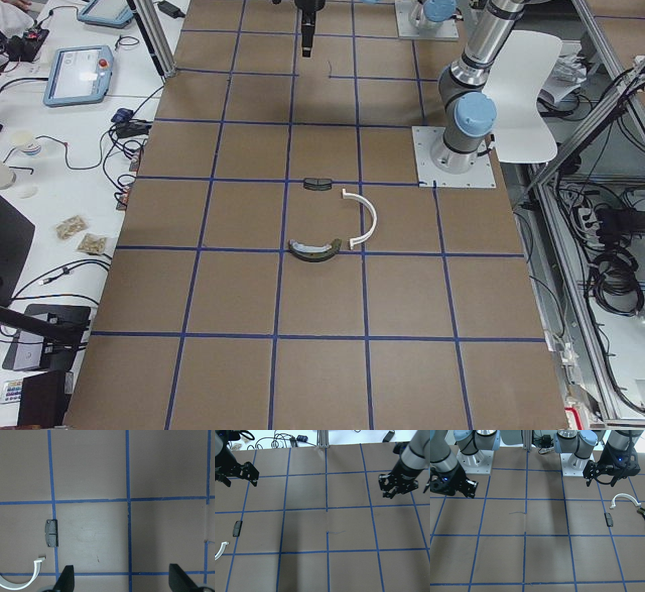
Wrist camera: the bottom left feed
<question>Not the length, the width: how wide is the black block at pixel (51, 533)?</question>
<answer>approx. 1.7 inches</answer>
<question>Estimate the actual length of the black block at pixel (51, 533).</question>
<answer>approx. 3.6 inches</answer>
